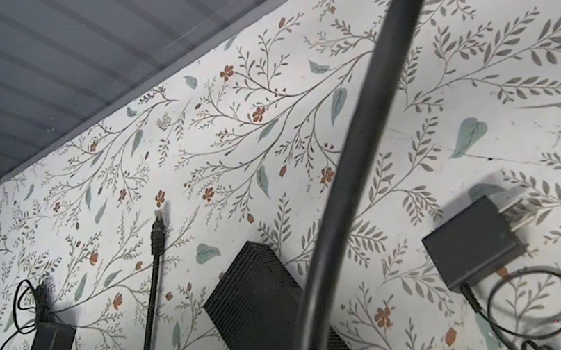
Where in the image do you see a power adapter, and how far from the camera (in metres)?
(471, 244), 0.278 metres

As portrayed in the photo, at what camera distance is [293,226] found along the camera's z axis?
0.399 metres

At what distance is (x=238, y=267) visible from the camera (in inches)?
15.33

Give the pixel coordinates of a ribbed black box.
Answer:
[283,327]

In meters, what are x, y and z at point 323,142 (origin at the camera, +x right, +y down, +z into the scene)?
(0.038, -0.028, 0.401)

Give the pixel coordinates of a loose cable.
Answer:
[147, 341]

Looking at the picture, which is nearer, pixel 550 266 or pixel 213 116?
pixel 550 266

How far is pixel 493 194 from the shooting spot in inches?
11.92

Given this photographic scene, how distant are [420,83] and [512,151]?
87 millimetres

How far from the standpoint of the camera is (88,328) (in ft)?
1.756

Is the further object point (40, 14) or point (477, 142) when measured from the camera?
point (40, 14)

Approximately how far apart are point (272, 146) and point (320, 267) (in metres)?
0.354

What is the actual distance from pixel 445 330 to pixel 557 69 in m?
0.175

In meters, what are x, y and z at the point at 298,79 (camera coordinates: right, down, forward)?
(0.018, -0.086, 0.437)

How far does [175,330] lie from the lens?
17.86 inches

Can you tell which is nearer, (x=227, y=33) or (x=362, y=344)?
(x=362, y=344)

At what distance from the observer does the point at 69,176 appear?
65.3 cm

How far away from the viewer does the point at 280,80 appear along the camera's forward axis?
0.451 meters

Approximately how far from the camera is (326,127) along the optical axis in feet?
1.323

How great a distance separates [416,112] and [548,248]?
128mm
